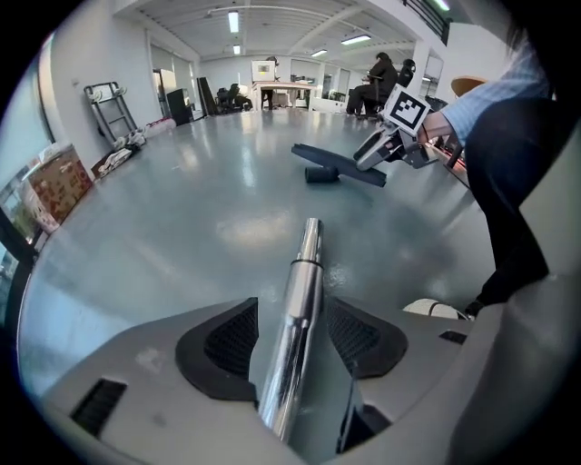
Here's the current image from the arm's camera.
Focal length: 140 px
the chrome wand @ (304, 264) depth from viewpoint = 156 mm
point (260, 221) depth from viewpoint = 234 mm
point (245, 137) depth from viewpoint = 564 mm
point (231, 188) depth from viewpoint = 288 mm
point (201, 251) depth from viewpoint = 186 mm
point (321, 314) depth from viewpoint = 150 mm
